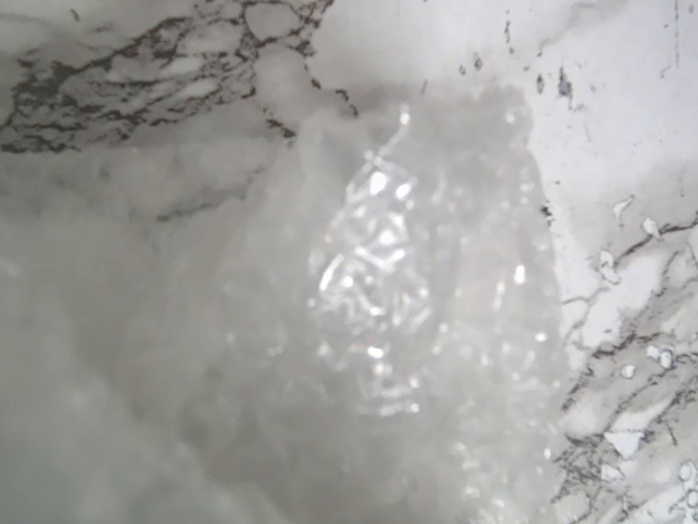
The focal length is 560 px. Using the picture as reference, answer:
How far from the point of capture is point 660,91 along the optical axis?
0.530ft

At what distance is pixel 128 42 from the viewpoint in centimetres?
10.9

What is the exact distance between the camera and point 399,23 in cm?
13.1

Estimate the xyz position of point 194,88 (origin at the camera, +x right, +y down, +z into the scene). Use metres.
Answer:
(-0.033, -0.034, 0.114)

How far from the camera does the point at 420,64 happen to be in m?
0.134

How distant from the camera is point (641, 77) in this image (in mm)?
159

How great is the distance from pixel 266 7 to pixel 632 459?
0.147 meters

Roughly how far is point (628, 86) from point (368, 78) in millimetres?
77

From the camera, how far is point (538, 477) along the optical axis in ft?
0.491

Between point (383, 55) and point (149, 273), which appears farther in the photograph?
point (383, 55)

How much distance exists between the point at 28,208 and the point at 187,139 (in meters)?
0.034

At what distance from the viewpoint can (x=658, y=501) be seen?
16.6 cm

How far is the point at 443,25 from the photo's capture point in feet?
0.445

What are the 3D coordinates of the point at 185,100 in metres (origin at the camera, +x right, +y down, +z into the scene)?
(-0.035, -0.032, 0.114)

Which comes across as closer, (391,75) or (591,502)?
(391,75)

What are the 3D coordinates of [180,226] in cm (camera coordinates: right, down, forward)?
(-3.6, -0.7, 11.4)

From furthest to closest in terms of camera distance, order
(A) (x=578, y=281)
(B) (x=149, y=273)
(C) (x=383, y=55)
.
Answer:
1. (A) (x=578, y=281)
2. (C) (x=383, y=55)
3. (B) (x=149, y=273)

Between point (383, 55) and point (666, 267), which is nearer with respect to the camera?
point (383, 55)

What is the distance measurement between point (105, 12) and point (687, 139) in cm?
15.7

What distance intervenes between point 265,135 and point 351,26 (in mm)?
32

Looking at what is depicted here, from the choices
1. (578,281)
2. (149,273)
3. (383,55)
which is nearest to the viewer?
(149,273)

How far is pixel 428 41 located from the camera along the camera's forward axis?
134 millimetres

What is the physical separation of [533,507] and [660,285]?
6.8cm
